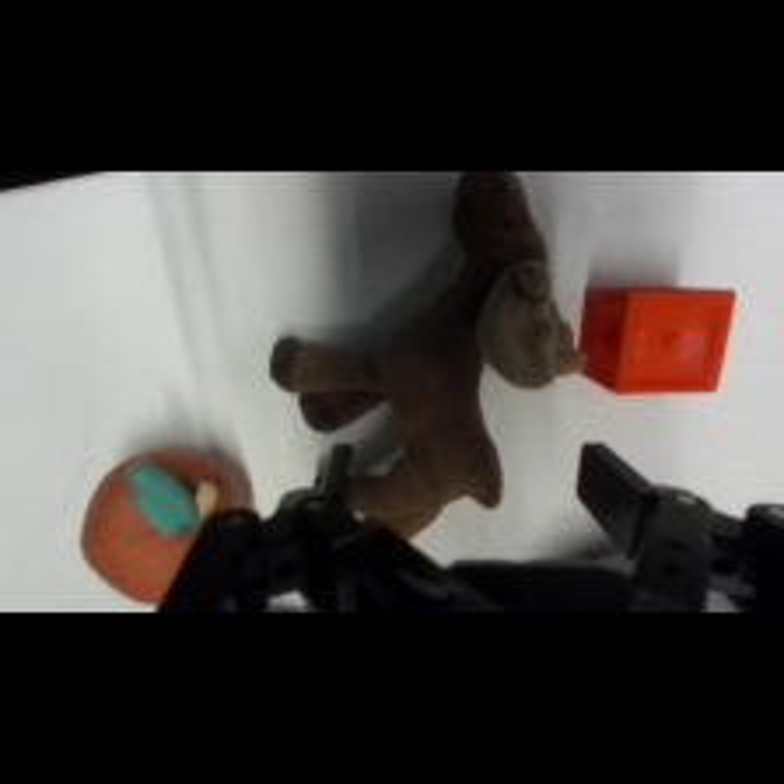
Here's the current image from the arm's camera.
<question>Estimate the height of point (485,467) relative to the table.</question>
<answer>6.5 cm</answer>
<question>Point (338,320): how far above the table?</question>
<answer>0.0 cm</answer>
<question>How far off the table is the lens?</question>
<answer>27.7 cm</answer>
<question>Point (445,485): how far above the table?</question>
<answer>6.5 cm</answer>
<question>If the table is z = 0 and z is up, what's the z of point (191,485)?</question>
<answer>5.0 cm</answer>
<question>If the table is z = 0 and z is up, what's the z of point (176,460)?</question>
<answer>4.0 cm</answer>
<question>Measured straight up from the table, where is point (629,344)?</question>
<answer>4.5 cm</answer>
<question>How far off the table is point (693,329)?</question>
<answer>4.5 cm</answer>
